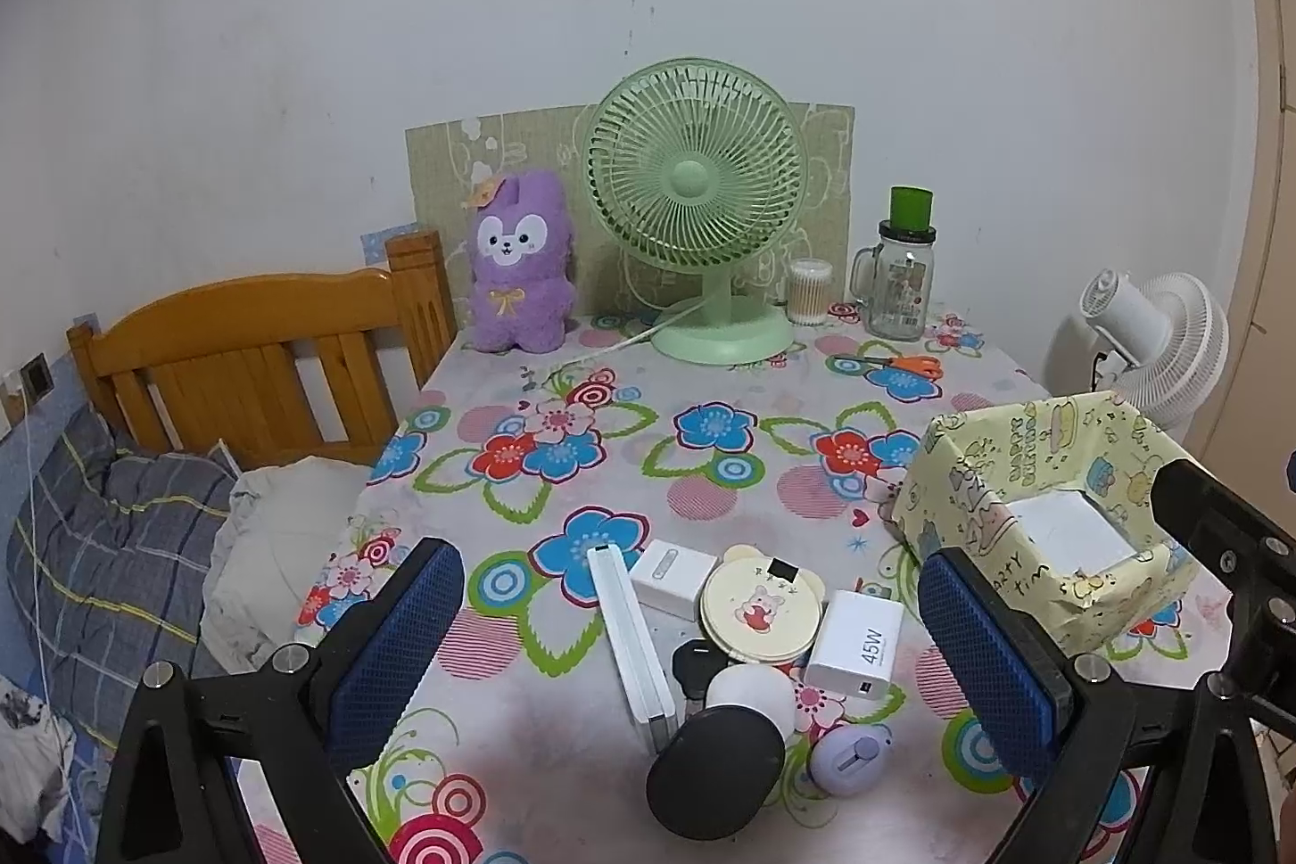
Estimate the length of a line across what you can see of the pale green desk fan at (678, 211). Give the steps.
Physical size ≈ 19.9 cm
Edge pixels: (596, 211), (797, 211)
Size in pixels = 797 − 596 = 201 px
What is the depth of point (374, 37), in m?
0.526
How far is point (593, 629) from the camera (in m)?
0.308
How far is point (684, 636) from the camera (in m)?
0.304
